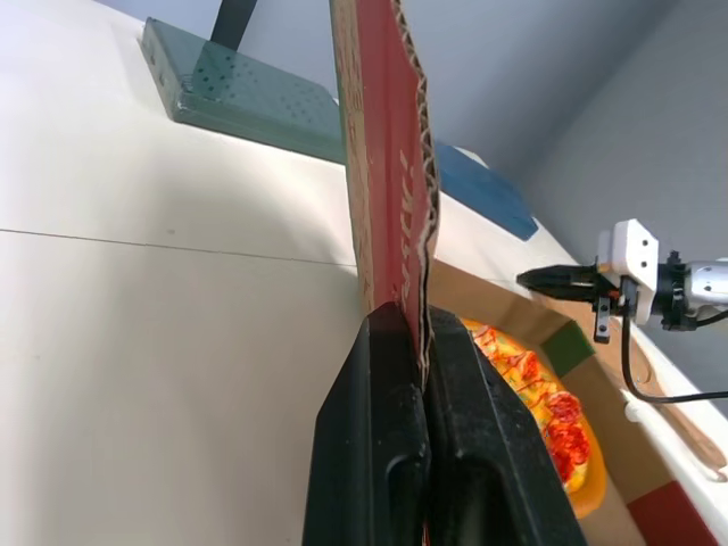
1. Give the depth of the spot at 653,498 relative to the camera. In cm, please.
32.8 centimetres
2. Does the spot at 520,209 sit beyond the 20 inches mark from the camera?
yep
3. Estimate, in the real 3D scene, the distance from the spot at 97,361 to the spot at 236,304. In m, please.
0.086 metres
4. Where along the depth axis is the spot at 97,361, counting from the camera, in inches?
7.9 inches
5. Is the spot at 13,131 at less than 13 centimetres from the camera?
nope
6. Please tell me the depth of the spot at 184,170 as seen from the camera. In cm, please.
34.7 centimetres
